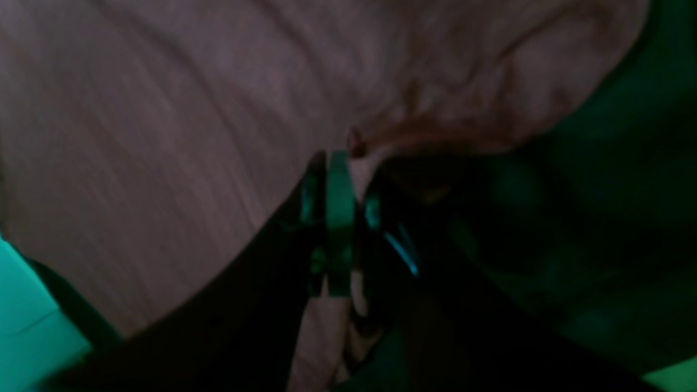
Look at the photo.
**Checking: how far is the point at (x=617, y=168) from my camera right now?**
That's 11.0 centimeters.

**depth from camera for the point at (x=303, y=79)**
Its depth is about 16.0 centimeters.

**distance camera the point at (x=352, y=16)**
Depth: 13.6 centimeters.

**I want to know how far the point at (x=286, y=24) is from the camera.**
It's about 15.2 centimeters away.

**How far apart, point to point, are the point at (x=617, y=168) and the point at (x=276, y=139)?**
Roughly 15.0 centimeters.

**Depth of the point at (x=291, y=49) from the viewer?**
It's roughly 15.7 centimeters from the lens.

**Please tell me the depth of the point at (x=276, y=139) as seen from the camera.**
Somewhere near 18.5 centimeters.

